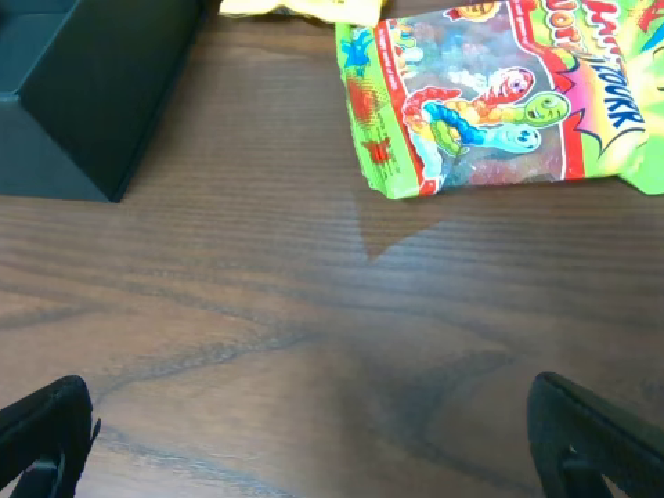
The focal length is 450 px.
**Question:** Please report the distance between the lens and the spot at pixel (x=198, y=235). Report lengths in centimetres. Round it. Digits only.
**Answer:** 23

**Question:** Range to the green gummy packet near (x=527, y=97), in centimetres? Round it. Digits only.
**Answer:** 21

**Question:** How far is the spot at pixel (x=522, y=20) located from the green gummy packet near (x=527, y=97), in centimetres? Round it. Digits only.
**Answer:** 6

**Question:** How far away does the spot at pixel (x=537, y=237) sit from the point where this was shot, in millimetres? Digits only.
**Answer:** 208

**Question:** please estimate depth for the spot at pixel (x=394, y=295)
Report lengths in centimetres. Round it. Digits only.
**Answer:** 20

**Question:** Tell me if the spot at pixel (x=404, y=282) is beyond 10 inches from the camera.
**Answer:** no

